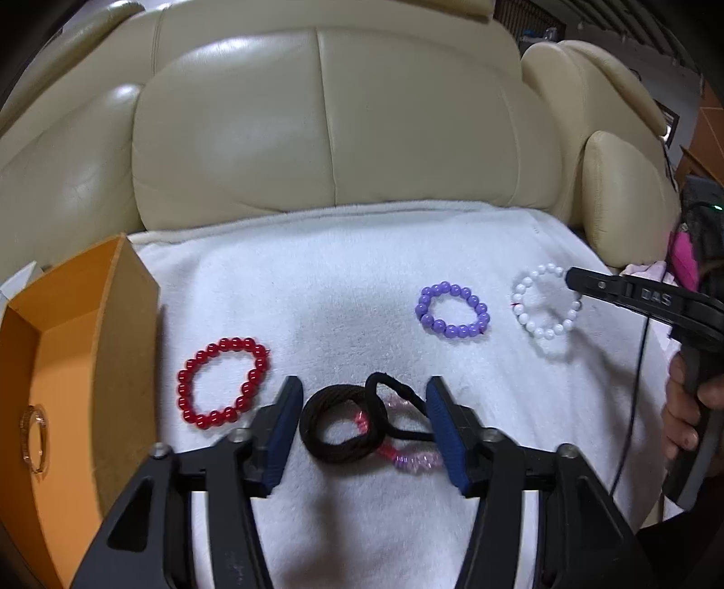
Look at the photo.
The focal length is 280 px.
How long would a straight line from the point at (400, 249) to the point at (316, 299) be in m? 0.097 metres.
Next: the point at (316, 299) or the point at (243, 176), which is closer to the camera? The point at (316, 299).
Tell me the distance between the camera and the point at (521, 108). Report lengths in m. 0.304 metres.
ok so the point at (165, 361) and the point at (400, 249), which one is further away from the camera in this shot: The point at (400, 249).
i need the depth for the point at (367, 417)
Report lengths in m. 0.148 metres.
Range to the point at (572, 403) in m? 0.166 metres.
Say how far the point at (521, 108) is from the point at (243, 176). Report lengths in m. 0.430 metres.
